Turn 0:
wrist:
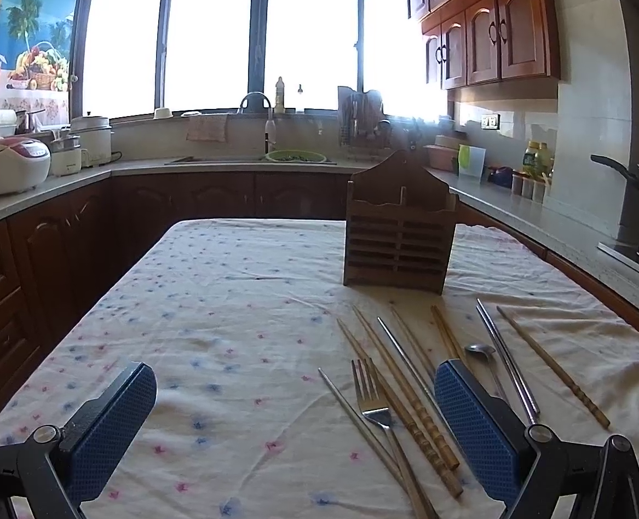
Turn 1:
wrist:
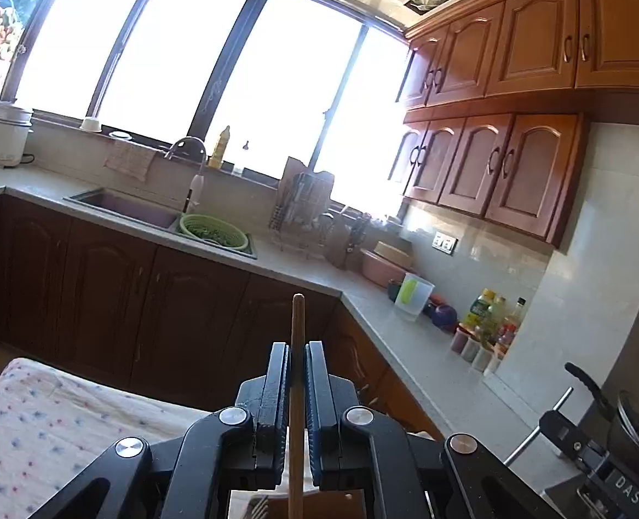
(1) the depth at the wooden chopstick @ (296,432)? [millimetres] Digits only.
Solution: 112
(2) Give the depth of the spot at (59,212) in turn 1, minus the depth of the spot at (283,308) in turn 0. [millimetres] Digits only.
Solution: 562
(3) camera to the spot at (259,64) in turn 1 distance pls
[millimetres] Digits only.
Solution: 1672
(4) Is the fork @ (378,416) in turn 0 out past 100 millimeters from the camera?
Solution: yep
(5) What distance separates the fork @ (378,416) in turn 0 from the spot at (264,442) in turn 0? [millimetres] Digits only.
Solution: 90
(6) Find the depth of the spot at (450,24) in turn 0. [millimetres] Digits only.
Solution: 1390
